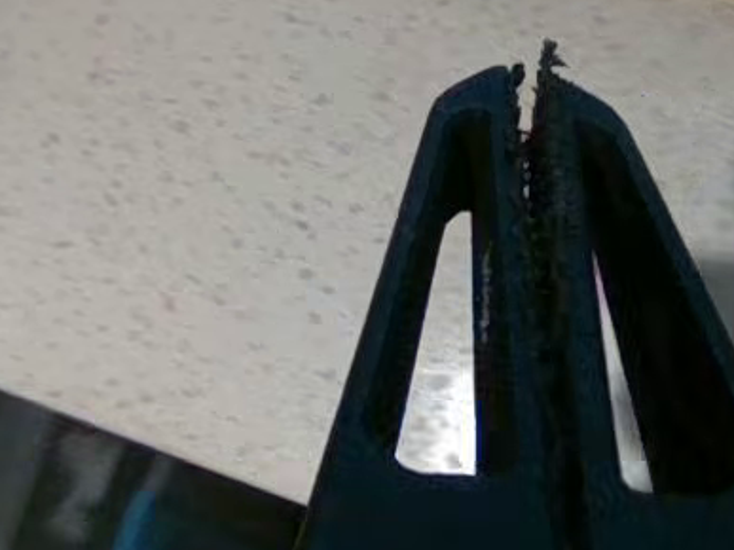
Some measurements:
1. depth from camera for the surface at <128, 403>
About 37.2cm
2. Give me the depth of the surface at <296, 175>.
About 36.3cm
3. i need the depth for the surface at <302, 179>
About 36.3cm
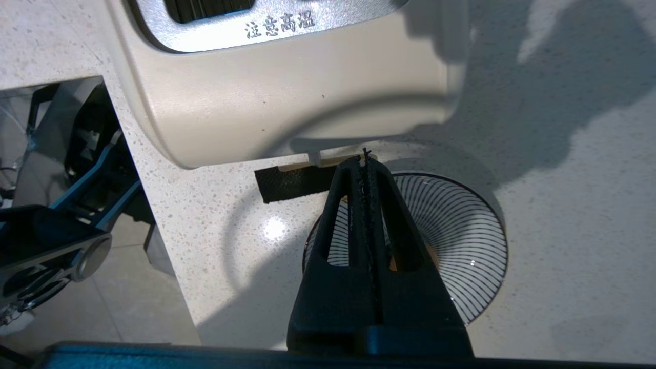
4. depth from camera for the surface at <608, 188>
About 29.9cm
5. Give me the depth of the surface at <593, 88>.
About 27.1cm
6. i need the depth for the surface at <605, 28>
About 25.6cm
